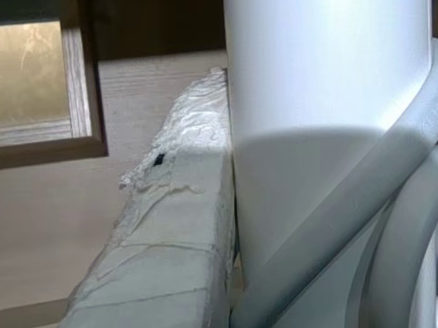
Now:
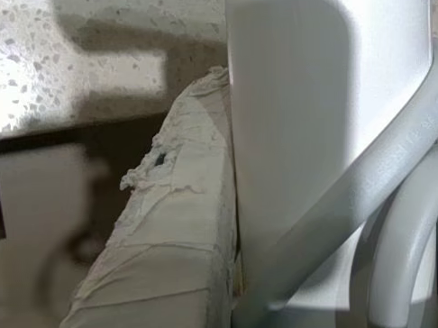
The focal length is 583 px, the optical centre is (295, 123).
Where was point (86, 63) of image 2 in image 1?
out of view
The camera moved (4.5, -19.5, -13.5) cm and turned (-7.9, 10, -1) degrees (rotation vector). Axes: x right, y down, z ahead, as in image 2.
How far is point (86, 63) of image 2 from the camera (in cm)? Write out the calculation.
Same point in image 1: out of view, so can't triangulate
Estimated depth ≈ 24.4 cm
